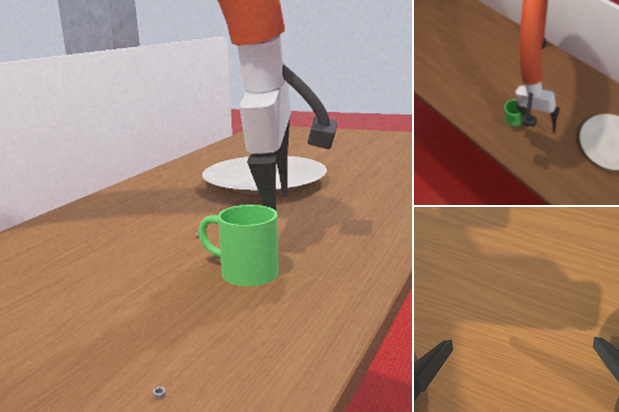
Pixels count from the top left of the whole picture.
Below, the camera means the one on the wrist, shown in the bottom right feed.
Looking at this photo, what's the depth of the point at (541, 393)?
It's 168 mm away.
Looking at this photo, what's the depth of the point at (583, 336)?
It's 143 mm away.
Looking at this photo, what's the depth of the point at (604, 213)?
It's 117 mm away.
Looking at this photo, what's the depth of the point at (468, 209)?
It's 140 mm away.
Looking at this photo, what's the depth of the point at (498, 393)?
It's 181 mm away.
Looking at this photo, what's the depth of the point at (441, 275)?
It's 162 mm away.
